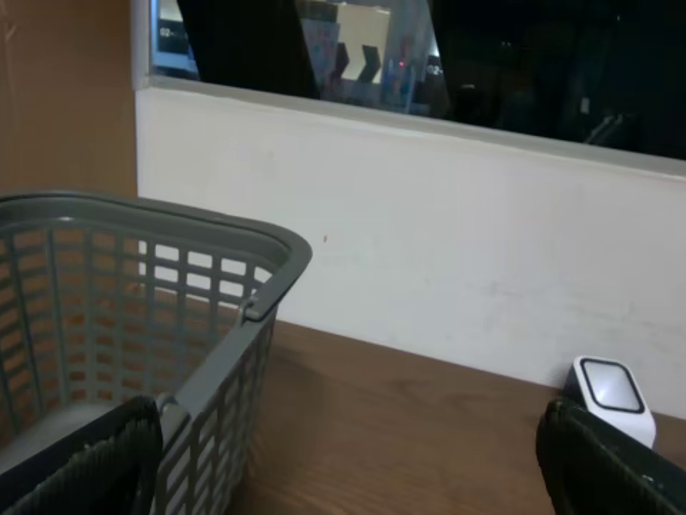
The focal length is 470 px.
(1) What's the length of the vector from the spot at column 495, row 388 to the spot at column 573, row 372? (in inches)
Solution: roughly 4.6 inches
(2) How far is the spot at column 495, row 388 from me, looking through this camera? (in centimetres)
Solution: That's 72.2 centimetres.
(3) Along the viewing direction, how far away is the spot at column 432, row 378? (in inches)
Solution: The spot at column 432, row 378 sits about 28.5 inches away.
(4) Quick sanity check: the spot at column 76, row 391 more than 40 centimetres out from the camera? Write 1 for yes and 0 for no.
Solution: 1
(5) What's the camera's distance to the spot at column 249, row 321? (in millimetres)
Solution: Its depth is about 287 millimetres.
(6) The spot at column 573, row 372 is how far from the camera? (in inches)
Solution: The depth is 26.3 inches.
